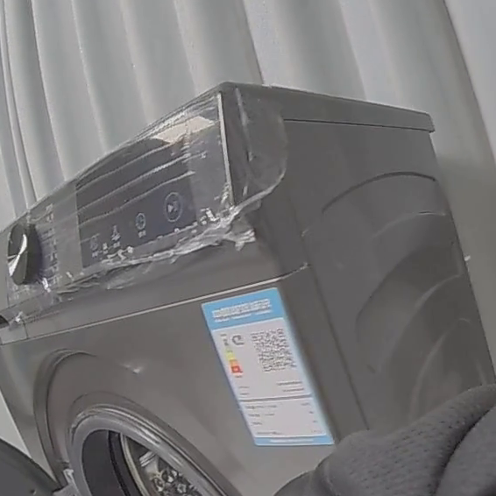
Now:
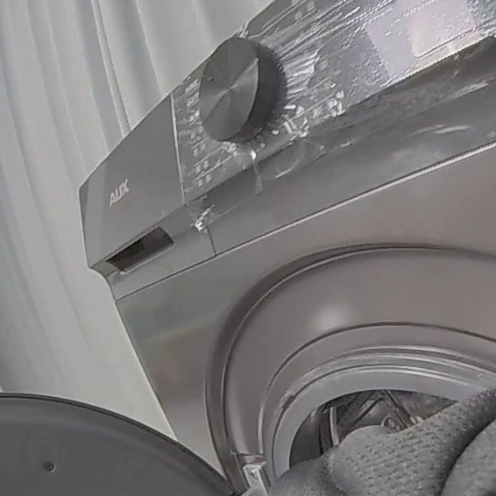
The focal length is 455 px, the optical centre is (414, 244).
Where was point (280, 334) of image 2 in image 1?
[67, 388]
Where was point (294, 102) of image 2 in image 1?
[47, 271]
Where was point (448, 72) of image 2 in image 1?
[96, 279]
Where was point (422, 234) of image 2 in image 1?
[104, 353]
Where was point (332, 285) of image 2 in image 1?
[82, 367]
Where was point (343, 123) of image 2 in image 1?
[65, 290]
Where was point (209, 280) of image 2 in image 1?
[28, 351]
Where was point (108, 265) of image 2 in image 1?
out of view
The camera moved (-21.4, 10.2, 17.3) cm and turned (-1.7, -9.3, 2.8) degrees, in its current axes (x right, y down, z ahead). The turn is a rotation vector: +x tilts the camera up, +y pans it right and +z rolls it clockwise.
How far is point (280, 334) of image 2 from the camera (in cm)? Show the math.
Match in image 1: (67, 388)
Lens distortion: too large to triangulate
Depth by eye ≈ 30.8 cm
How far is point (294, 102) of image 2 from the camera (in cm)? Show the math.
Match in image 1: (47, 271)
Lens distortion: too large to triangulate
Depth by eye ≈ 22.7 cm
